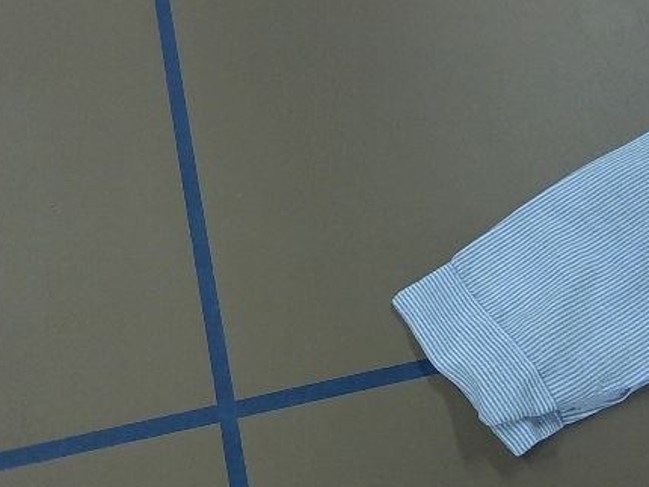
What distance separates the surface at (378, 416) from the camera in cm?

39.0 cm.

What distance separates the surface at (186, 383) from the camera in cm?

40.0 cm.

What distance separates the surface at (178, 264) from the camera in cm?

42.6 cm.

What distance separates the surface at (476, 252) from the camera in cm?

42.0 cm.

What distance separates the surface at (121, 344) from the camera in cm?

40.9 cm.

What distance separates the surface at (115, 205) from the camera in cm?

44.1 cm.

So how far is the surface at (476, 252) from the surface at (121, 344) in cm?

21.5 cm.

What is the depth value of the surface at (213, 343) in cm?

40.8 cm.

